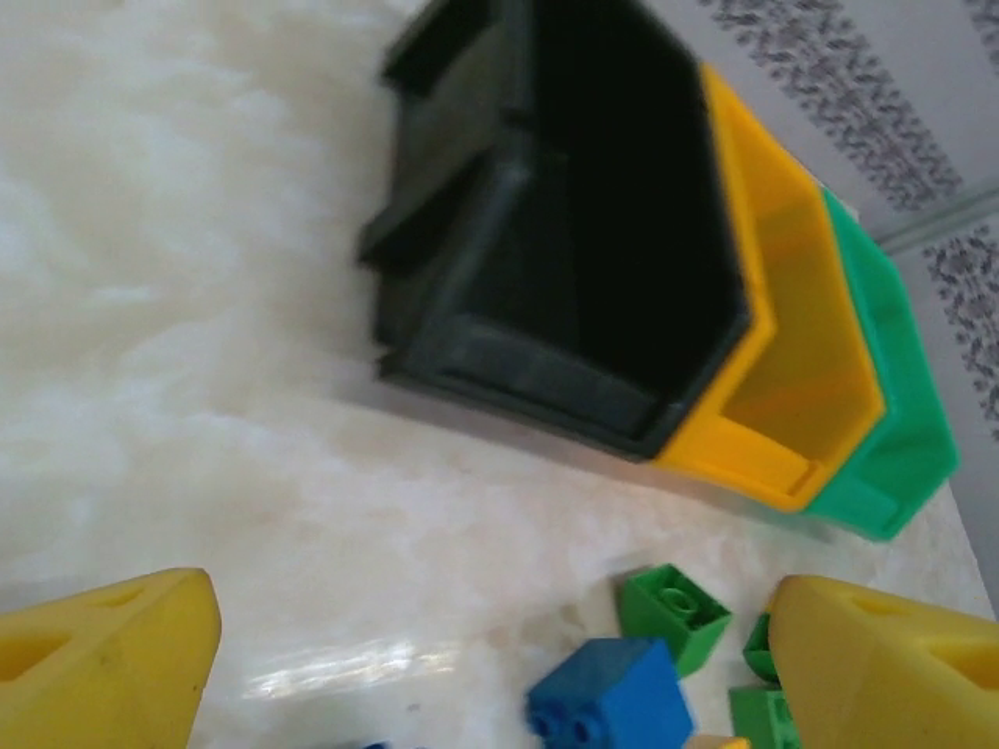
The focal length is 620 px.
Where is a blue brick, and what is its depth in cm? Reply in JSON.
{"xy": [612, 695], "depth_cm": 18.1}
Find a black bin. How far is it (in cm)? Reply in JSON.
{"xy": [593, 234], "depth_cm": 28.3}
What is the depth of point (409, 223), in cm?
18.3
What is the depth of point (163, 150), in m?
0.18
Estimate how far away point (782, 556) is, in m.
0.34
